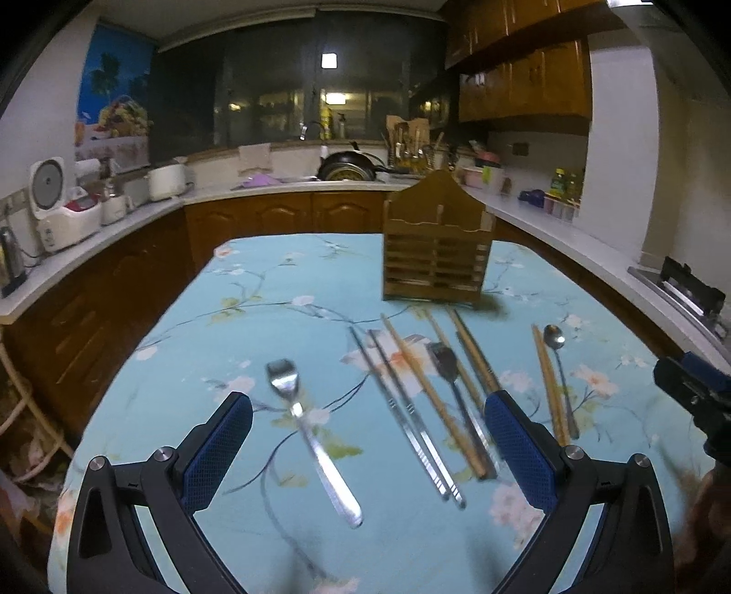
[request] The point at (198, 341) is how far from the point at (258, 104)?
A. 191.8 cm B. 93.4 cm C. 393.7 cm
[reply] A
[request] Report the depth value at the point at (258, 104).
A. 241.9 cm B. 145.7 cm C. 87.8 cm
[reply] B
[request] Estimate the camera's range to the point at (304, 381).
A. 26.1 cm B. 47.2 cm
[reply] A
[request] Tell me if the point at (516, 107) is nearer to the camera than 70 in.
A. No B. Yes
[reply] B
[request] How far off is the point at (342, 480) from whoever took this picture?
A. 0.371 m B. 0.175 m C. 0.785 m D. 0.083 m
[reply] B
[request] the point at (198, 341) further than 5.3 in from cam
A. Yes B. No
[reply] A
